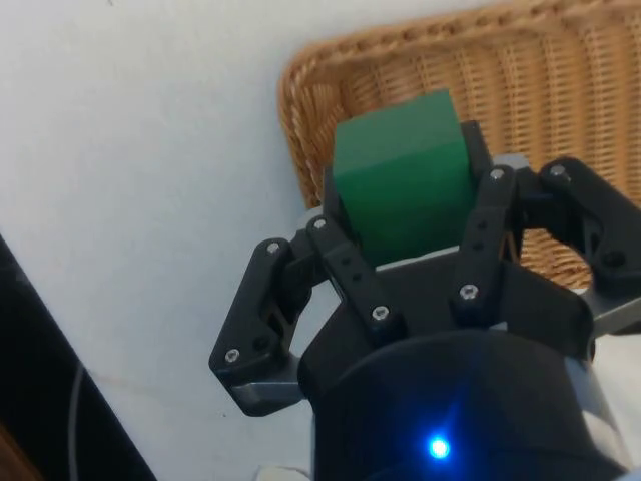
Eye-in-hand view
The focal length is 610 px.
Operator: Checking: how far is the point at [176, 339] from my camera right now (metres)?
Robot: 0.563m.
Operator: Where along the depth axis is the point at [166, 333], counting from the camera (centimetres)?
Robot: Close to 56.0cm.
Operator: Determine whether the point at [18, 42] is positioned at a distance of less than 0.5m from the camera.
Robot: Yes
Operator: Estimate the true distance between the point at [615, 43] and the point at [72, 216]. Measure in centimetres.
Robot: About 40.5cm apart.
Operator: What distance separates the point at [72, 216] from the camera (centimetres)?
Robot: Somewhere near 49.2cm.
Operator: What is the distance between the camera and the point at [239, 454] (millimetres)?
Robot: 662mm.
